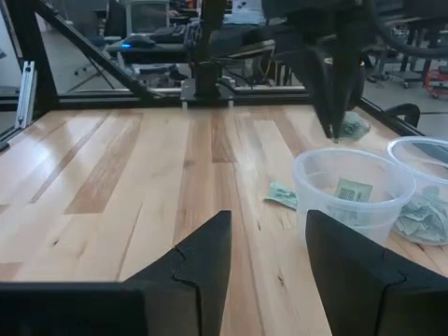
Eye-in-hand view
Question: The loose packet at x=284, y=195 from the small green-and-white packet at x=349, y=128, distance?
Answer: Roughly 16.8 cm.

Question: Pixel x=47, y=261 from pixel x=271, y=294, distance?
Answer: Roughly 21.9 cm.

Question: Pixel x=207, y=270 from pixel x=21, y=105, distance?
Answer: Roughly 69.8 cm.

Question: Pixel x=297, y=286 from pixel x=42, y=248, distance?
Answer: Roughly 25.7 cm.

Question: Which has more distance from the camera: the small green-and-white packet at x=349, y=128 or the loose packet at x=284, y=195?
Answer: The loose packet.

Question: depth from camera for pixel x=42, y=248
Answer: Roughly 31.9 cm.

